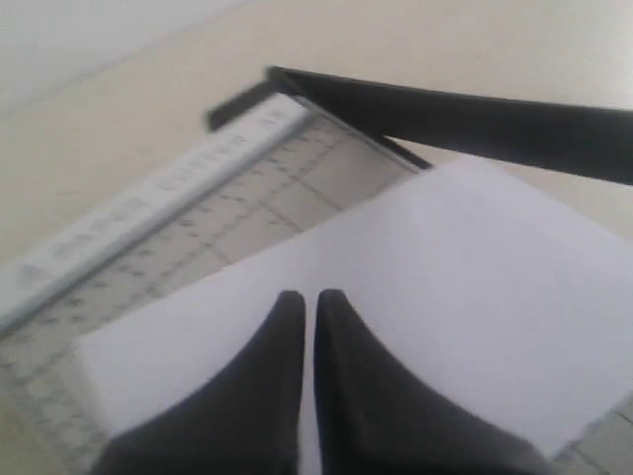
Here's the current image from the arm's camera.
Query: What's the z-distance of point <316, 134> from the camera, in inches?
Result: about 9.2 inches
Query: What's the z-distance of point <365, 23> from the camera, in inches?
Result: about 14.6 inches
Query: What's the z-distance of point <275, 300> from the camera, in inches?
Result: about 7.0 inches
